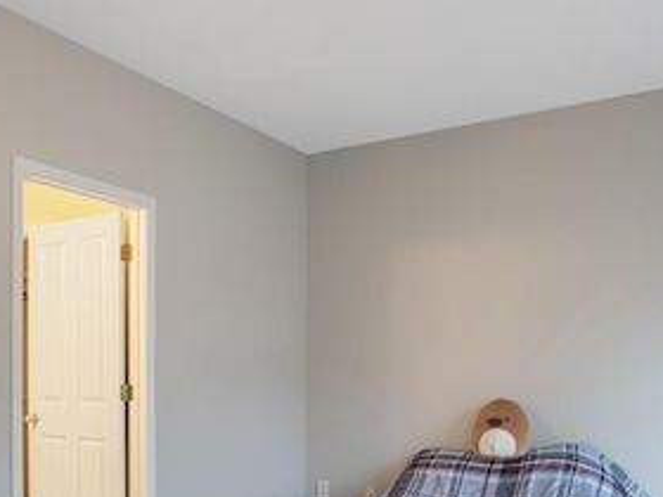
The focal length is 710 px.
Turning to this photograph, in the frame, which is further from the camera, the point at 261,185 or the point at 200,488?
the point at 261,185

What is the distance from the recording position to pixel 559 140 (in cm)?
435

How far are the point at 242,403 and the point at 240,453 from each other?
0.30m

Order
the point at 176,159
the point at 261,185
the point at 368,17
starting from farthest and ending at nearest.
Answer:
1. the point at 261,185
2. the point at 176,159
3. the point at 368,17

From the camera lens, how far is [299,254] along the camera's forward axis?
4922 mm

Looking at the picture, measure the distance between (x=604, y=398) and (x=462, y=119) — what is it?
1.84 meters

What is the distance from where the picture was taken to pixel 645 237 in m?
4.07

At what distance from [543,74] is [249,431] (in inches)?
101

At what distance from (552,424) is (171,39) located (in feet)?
9.57

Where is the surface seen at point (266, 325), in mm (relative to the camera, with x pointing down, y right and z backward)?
(505, -424, -4486)

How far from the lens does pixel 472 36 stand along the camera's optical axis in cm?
341

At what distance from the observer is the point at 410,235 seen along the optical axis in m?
4.69

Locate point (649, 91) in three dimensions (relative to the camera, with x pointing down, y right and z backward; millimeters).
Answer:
(-812, 1698, -4149)

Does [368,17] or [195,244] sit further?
[195,244]

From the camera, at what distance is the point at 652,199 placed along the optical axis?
4080 mm

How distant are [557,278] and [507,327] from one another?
15.7 inches

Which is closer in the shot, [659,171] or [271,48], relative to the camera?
[271,48]

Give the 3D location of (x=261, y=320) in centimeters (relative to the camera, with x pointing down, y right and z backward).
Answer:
(47, -45, -445)

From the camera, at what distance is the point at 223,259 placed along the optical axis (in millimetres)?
4159

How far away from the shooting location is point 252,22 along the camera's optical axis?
3204mm

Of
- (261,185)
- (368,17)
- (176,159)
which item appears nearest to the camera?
(368,17)

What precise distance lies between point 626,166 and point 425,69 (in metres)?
1.30

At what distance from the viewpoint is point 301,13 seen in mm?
3146
